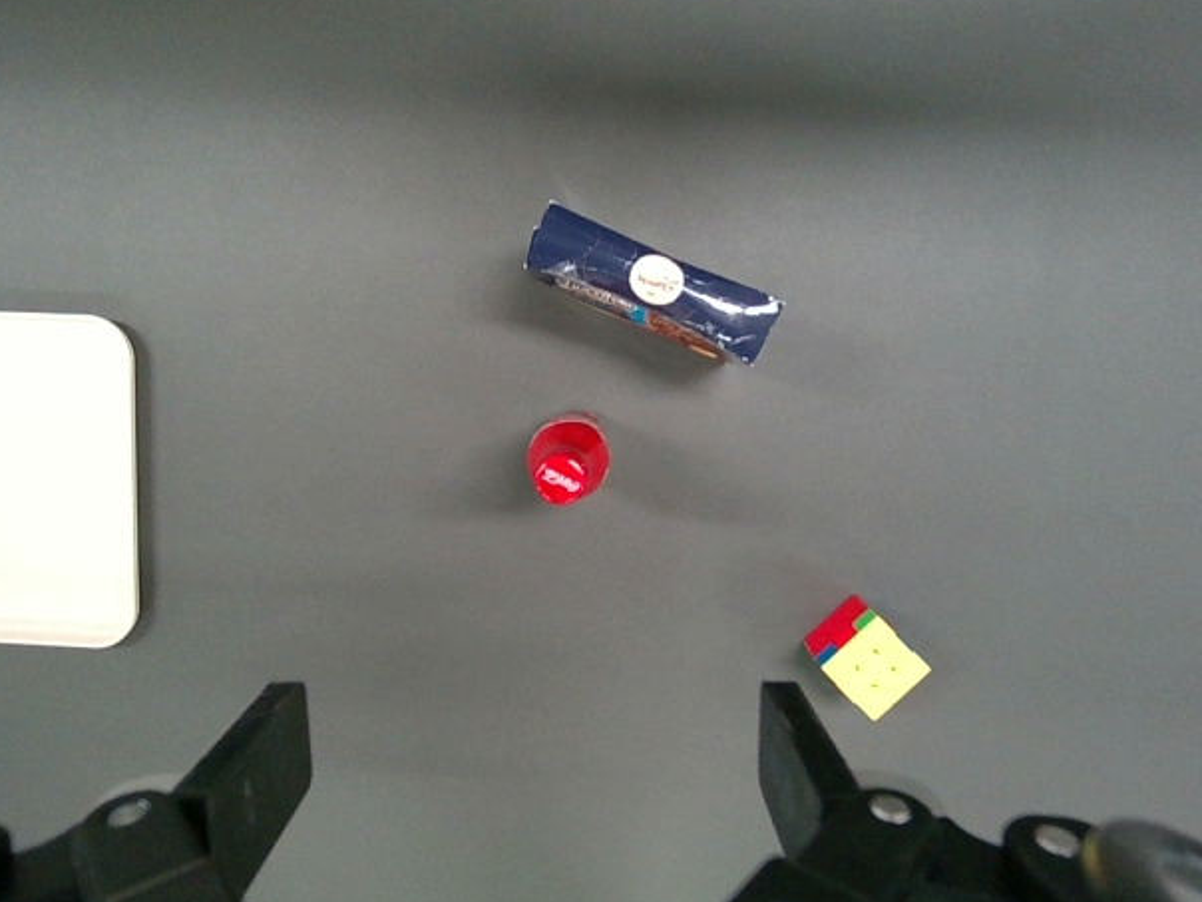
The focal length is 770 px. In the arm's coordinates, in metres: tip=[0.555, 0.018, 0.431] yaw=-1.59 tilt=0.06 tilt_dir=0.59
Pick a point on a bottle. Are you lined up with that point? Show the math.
Bottle: at (568, 456)
Where the gripper would land: (576, 494)
Gap right in the image ≈ -0.004 m
Gap up in the image ≈ 0.019 m
Image right, in the arm's axes = (cos(yaw), sin(yaw)) = (cos(-1.59), sin(-1.59)) = (-0.019, -1.000)
Image up, in the arm's axes = (-sin(yaw), cos(yaw)) = (1.000, -0.019)
Move = gap right * image right + gap up * image up = -0.004 * (-0.019, -1.000) + 0.019 * (1.000, -0.019) = (0.019, 0.004) m
New position = tip + move = (0.555, 0.018) + (0.019, 0.004) = (0.574, 0.022) m
Length of the move = sqrt(0.019^2 + 0.004^2) = 0.019 m
Lined up (within 0.02 m)? 0.019 < 0.02, so yes
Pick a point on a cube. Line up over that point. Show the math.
Cube: at (854, 646)
Where the gripper would land: (576, 494)
Gap right in the image ≈ 0.189 m
Gap up in the image ≈ -0.132 m
Image right, in the arm's axes = (cos(yaw), sin(yaw)) = (cos(-1.59), sin(-1.59)) = (-0.019, -1.000)
Image up, in the arm's axes = (-sin(yaw), cos(yaw)) = (1.000, -0.019)
Move = gap right * image right + gap up * image up = 0.189 * (-0.019, -1.000) + (-0.132) * (1.000, -0.019) = (-0.136, -0.186) m
New position = tip + move = (0.555, 0.018) + (-0.136, -0.186) = (0.419, -0.168) m
Length of the move = sqrt((-0.136)^2 + (-0.186)^2) = 0.230 m
Lined up before moving (within 0.02 m)? 0.230 >= 0.02, so no
